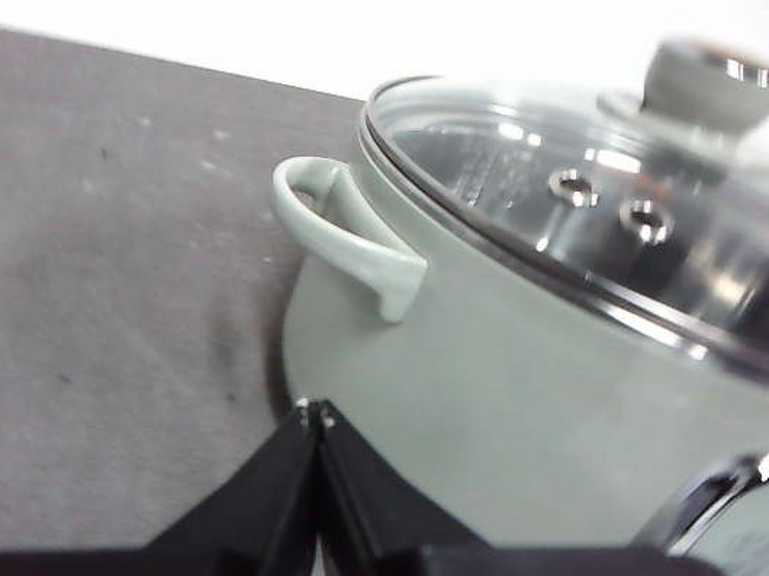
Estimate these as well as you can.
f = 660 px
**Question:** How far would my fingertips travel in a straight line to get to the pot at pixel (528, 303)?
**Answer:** 90 millimetres

